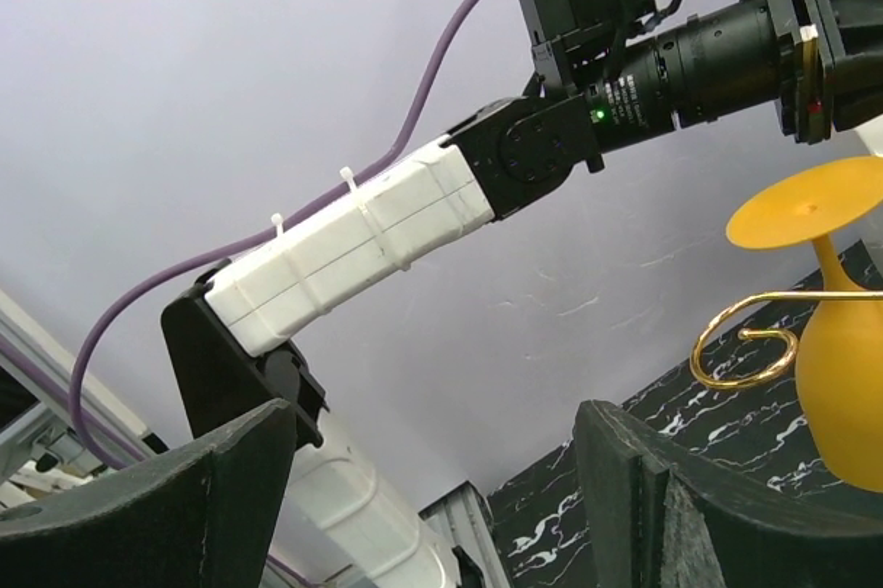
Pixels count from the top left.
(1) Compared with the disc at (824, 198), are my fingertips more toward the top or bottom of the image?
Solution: bottom
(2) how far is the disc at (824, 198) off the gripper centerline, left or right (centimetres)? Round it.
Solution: right 18 centimeters
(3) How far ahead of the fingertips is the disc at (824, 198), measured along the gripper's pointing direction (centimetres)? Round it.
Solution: 14 centimeters
